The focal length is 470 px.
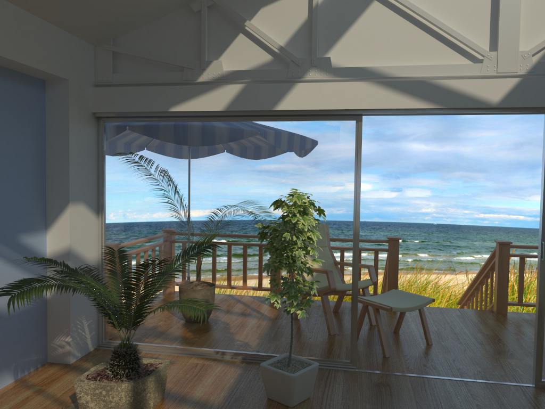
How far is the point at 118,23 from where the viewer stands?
12.1 ft

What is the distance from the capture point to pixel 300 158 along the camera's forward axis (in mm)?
3714

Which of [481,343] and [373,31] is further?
[481,343]

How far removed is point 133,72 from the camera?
154 inches

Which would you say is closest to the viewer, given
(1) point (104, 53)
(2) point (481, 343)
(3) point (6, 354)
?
(3) point (6, 354)

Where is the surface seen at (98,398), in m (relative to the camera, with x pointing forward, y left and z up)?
(2.82, 1.04, -1.16)

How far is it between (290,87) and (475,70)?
4.36 ft

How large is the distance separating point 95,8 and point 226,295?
238 cm

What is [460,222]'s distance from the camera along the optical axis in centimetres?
969

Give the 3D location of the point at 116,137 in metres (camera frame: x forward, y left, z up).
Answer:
(3.99, 1.32, 0.57)

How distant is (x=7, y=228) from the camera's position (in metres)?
3.27

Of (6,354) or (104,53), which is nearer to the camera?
(6,354)

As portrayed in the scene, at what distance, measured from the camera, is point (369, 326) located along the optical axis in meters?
4.78

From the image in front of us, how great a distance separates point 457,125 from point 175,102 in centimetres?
747

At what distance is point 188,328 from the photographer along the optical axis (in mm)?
3952

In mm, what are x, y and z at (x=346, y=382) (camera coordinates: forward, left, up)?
(3449, -543, -1297)

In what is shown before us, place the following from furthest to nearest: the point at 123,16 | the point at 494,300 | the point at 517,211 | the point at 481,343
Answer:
the point at 517,211
the point at 494,300
the point at 481,343
the point at 123,16

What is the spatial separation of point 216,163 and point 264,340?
149cm

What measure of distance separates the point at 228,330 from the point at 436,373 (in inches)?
65.7

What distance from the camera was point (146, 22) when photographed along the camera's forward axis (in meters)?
3.83

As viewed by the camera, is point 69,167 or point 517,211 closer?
point 69,167

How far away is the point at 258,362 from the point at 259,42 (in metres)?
2.54

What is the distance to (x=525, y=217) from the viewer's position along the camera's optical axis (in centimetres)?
925
